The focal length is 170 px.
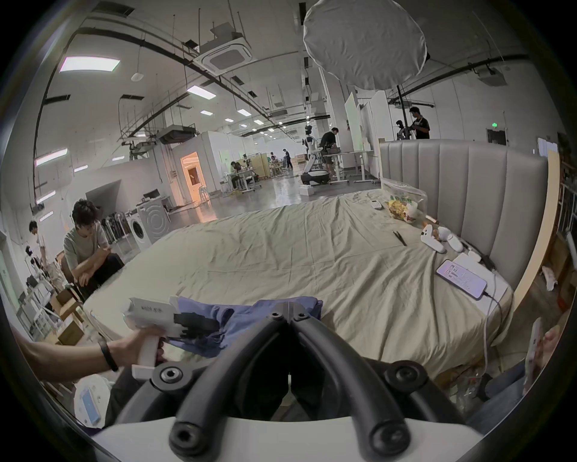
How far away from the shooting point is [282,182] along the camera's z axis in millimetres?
5768

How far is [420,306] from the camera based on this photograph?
0.294 m

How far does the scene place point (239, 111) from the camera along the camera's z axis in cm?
632.4

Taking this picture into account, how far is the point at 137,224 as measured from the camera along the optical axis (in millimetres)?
2157

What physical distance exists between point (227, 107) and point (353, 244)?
8.639m

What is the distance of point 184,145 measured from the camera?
249.17 inches

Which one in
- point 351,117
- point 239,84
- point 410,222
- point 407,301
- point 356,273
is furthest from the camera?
point 239,84

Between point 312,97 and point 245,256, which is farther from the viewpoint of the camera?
point 312,97

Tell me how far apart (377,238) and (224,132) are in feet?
27.911

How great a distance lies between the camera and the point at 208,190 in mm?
7007

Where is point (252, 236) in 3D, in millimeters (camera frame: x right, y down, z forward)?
(-188, 26, 865)

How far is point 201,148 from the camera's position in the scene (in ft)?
20.888

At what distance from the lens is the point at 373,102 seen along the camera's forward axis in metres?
2.351

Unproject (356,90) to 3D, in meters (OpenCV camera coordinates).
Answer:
(2.436, -5.058, 4.472)

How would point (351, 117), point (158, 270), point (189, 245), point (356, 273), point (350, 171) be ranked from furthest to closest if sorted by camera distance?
1. point (350, 171)
2. point (351, 117)
3. point (189, 245)
4. point (158, 270)
5. point (356, 273)

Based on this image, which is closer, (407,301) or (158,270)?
(407,301)

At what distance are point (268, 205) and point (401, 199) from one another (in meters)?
3.058

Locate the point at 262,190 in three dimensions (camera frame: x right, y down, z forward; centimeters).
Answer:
(-83.0, -129.9, 531.3)

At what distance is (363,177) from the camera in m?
3.650

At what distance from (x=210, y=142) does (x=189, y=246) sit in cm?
713.1

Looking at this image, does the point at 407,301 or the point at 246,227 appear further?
the point at 246,227

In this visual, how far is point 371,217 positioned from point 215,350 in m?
0.810

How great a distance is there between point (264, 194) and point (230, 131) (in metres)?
4.668
